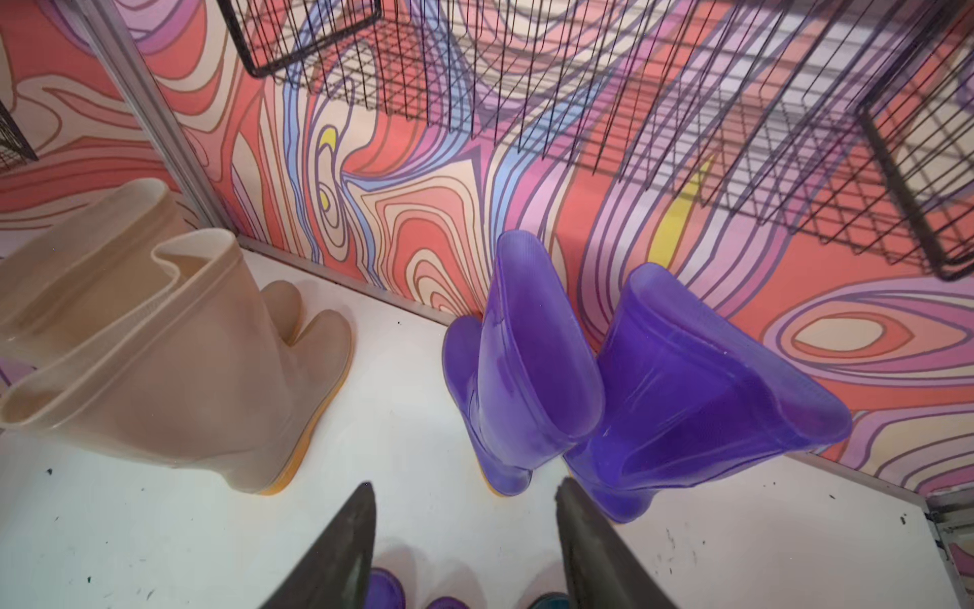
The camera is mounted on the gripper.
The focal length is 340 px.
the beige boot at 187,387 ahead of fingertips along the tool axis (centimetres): 13.9
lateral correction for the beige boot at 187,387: left
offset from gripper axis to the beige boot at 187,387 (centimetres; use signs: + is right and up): [-21.4, -7.9]
